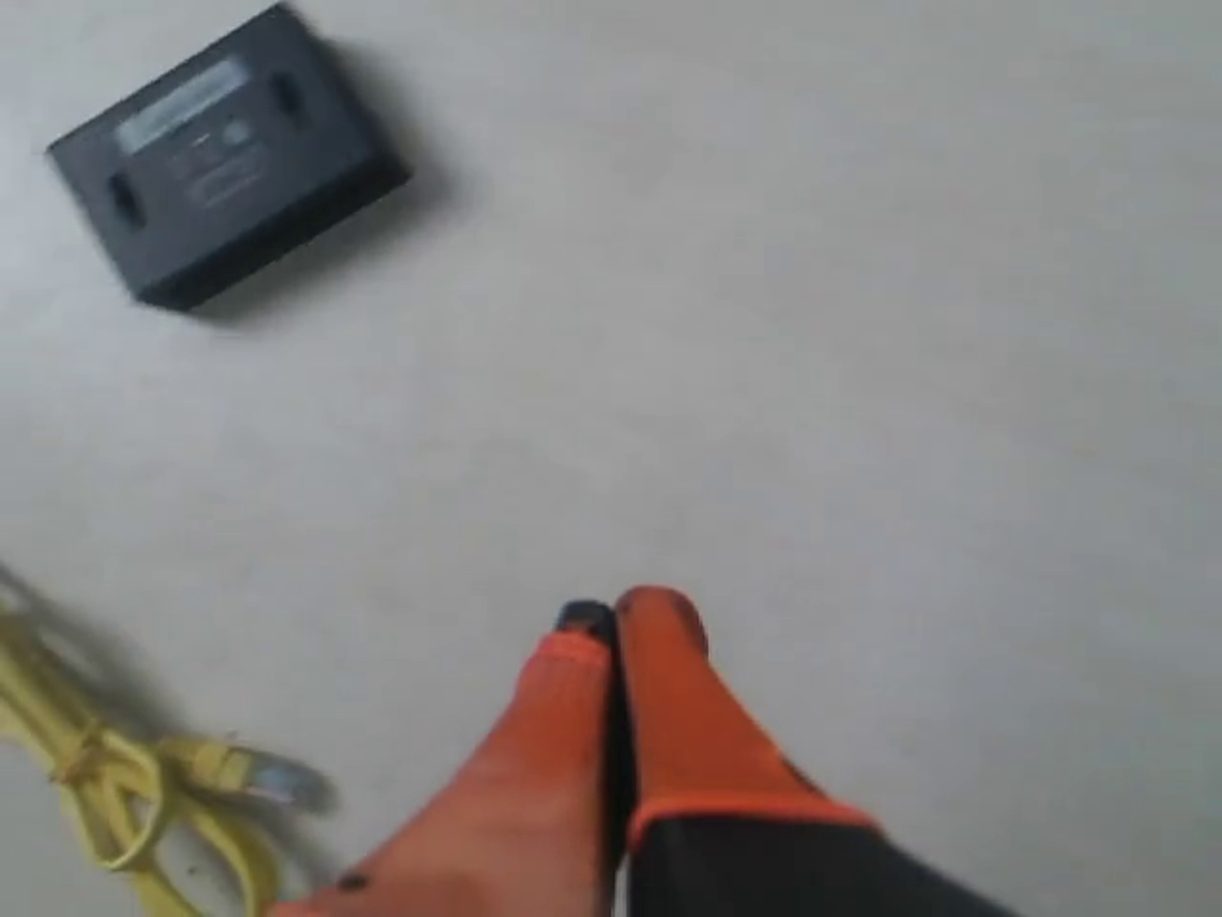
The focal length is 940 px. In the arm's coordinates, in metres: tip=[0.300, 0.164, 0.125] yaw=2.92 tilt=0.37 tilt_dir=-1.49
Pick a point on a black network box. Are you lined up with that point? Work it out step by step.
Black network box: pixel (226, 155)
Where the gripper would land: (664, 539)
Offset right in the picture ≈ -0.120 m
Offset up in the picture ≈ 0.103 m
Picture right, in the arm's axes = (cos(yaw), sin(yaw)) = (cos(2.92), sin(2.92)) = (-0.976, 0.220)
Picture up, in the arm's axes = (-sin(yaw), cos(yaw)) = (-0.220, -0.976)
Move = offset right · picture right + offset up · picture up = -0.120 · (-0.976, 0.220) + 0.103 · (-0.220, -0.976) = (0.094, -0.127) m
Target = tip + move = (0.300, 0.164) + (0.094, -0.127) = (0.394, 0.037) m
Distance to move = √(0.094² + (-0.127)²) = 0.158 m
Lined up (within 0.02 m)? 0.158 ≥ 0.02, so no
